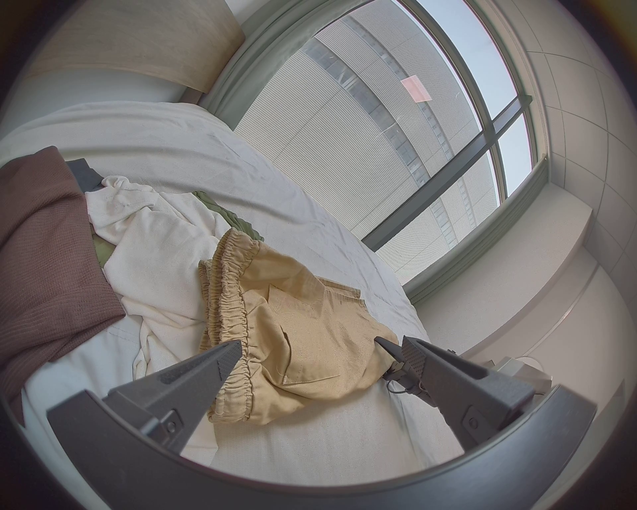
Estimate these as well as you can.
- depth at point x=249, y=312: 14.2 cm
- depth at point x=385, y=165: 115.3 cm
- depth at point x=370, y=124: 96.5 cm
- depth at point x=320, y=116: 90.5 cm
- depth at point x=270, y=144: 94.4 cm
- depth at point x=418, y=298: 180.8 cm
